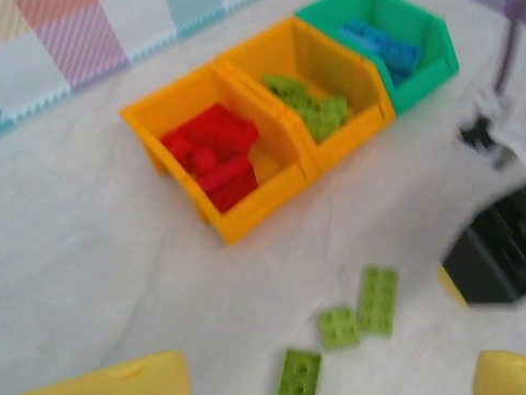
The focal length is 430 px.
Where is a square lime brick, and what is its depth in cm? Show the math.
Pixel: (337, 324)
Opposite edges: (335, 309), (342, 346)
Size in pixels = √((342 - 335)² + (346 - 309)²) = 38 px
Physical size ≈ 3.3 cm
Distance from the camera = focal length × physical size / size in pixels = 430 × 3.3 / 38 = 37.3 cm
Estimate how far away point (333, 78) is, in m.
0.523
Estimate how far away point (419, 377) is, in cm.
36.4
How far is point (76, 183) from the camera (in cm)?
48.4
